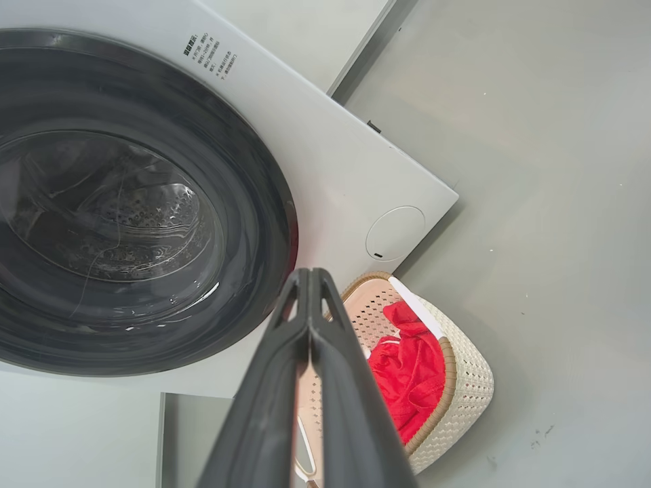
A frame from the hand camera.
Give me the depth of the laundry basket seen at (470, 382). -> approximately 36.5 centimeters
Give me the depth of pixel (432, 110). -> approximately 75.7 centimeters
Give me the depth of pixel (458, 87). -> approximately 71.9 centimeters
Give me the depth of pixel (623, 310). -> approximately 35.9 centimeters
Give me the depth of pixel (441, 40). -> approximately 82.7 centimeters
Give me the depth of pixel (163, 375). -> approximately 59.6 centimeters
